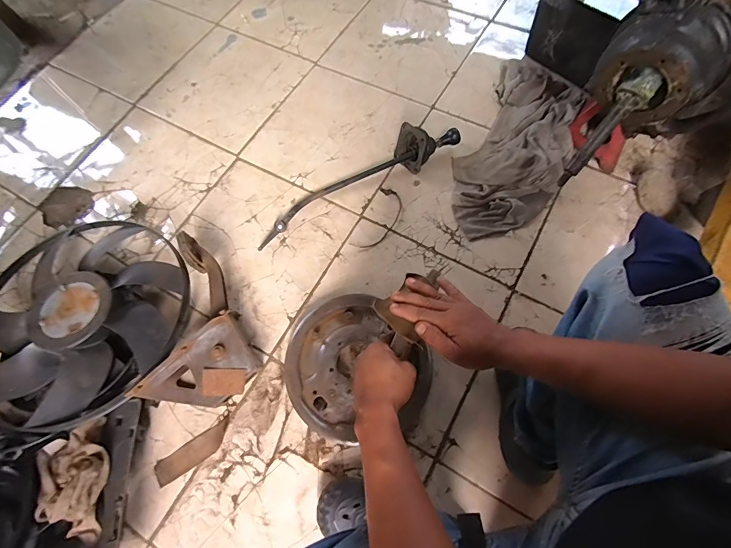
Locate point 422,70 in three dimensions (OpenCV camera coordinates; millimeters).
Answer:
(167, -595, 1067)

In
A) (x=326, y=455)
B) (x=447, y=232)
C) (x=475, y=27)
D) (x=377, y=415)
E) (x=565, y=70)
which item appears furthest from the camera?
(x=475, y=27)

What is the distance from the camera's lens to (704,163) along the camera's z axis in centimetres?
89.1

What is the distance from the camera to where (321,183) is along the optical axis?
955 mm

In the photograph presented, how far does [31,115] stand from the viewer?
1043 millimetres

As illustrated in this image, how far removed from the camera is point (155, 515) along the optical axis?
70.2 cm

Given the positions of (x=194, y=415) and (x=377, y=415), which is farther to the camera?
(x=194, y=415)

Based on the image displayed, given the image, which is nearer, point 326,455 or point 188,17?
point 326,455

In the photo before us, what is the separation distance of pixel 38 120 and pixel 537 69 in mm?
1422

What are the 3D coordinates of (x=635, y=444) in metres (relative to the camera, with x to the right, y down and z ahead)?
(0.290, 0.183, 0.392)

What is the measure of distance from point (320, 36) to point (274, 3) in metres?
0.201

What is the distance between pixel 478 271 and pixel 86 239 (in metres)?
0.974

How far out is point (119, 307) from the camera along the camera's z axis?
77.3 centimetres

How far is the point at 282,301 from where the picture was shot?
849mm

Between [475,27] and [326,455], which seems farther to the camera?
[475,27]

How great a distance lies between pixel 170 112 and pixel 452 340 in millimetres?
1044

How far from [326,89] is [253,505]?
1059 mm

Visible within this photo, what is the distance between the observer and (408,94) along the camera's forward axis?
1.044 m

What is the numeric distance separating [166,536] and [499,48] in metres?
1.463

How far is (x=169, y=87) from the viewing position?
1075 millimetres

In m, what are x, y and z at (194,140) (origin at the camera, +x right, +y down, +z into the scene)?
(-0.475, -0.371, 1.012)

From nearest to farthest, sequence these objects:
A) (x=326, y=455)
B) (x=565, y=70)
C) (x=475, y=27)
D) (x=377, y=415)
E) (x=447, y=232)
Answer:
(x=377, y=415) < (x=326, y=455) < (x=447, y=232) < (x=565, y=70) < (x=475, y=27)

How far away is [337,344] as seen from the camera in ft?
2.573
